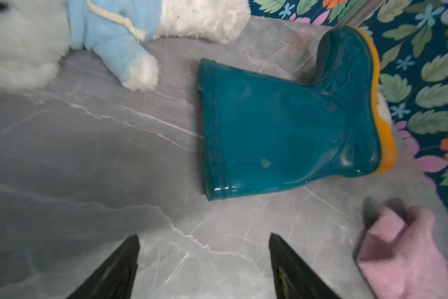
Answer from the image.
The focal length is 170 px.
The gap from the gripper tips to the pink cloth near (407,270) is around 28.9 centimeters.
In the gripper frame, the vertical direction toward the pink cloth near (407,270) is down.
